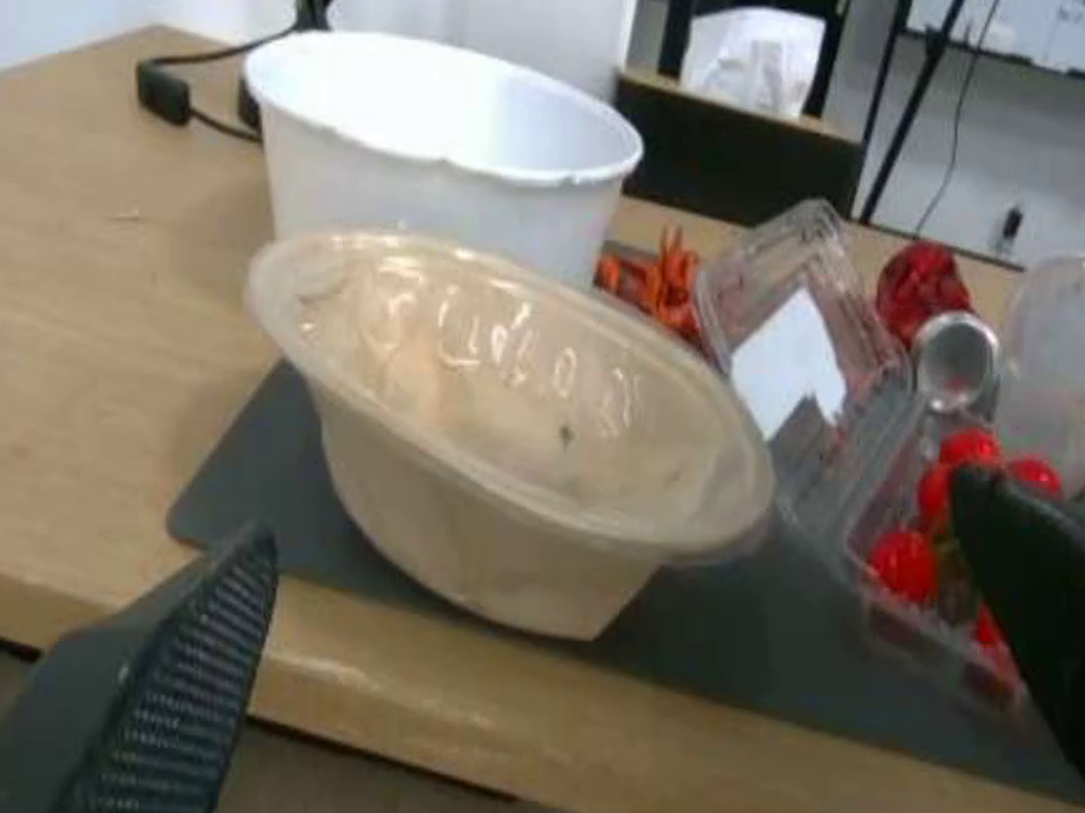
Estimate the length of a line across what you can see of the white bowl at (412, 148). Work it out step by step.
Physical size: about 17.5 cm
Edges: (263, 124), (622, 183)
Size in pixels = sqrt((622 - 263)^2 + (183 - 124)^2) = 364 px
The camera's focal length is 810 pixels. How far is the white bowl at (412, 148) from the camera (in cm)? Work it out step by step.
Depth = focal length * physical size / size in pixels = 810 * 17.5 / 364 = 38.9 cm
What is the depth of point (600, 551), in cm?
25.1
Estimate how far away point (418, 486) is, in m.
0.255
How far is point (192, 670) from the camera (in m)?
0.096
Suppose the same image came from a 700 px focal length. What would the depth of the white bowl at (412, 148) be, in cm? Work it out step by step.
Depth = focal length * physical size / size in pixels = 700 * 17.5 / 364 = 33.7 cm
